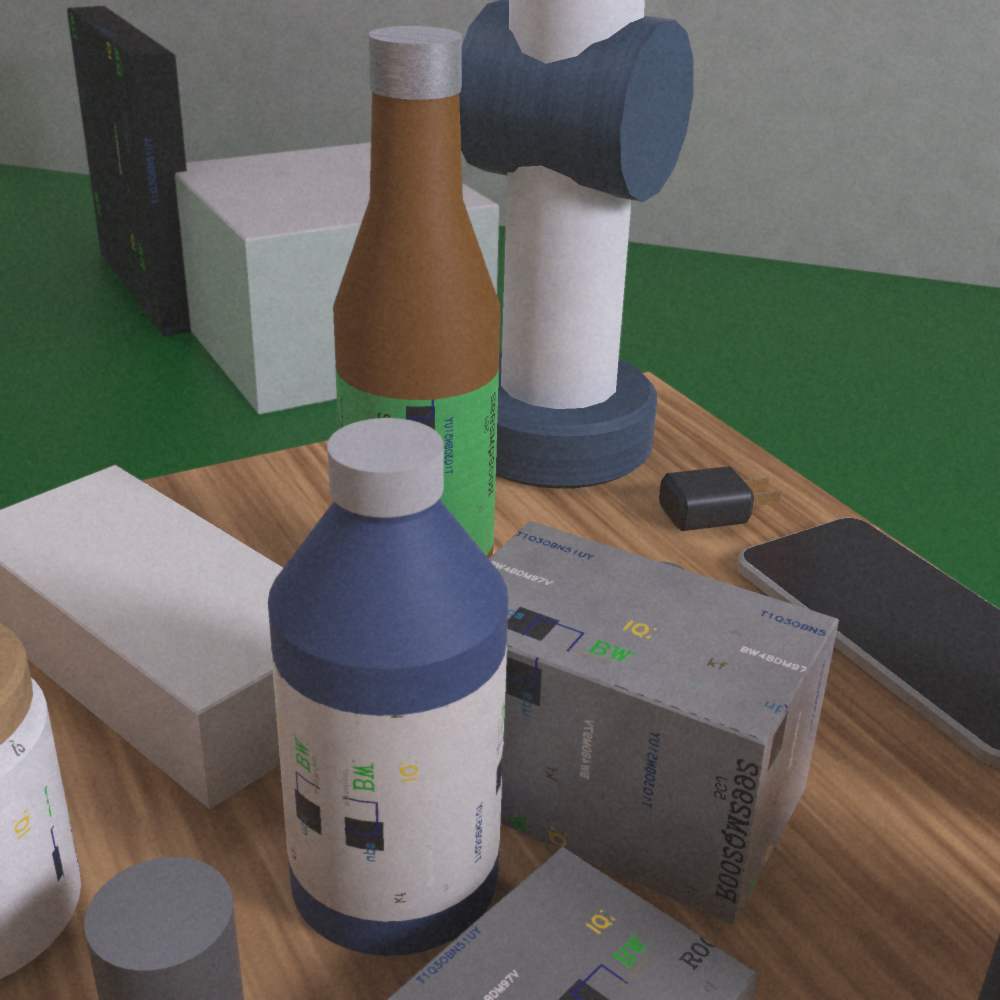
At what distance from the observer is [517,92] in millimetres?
544

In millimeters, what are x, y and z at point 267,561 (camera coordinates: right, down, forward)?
(-89, 23, 482)

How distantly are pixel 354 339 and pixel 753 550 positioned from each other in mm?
219

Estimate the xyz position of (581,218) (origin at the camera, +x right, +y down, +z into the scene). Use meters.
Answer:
(0.037, -0.127, 0.570)

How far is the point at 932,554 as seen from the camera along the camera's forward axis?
201.6 cm

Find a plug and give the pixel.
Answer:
(712,497)

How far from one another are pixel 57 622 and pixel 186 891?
0.159 m

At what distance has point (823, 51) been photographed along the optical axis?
9.583 ft

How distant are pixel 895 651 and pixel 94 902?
0.316 metres

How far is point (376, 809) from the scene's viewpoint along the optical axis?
1.141ft

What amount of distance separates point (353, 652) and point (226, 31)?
10.909 ft

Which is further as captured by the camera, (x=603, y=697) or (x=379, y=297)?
(x=379, y=297)

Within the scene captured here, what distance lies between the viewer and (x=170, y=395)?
2.433 m

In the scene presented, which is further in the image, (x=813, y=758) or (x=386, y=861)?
(x=813, y=758)

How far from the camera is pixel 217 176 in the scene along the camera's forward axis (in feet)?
8.229

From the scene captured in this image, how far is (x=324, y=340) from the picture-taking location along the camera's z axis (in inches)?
92.94

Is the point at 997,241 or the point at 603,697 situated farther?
the point at 997,241

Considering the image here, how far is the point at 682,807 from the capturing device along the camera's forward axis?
37.9 centimetres

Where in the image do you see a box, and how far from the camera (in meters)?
(655, 715), 0.369 meters
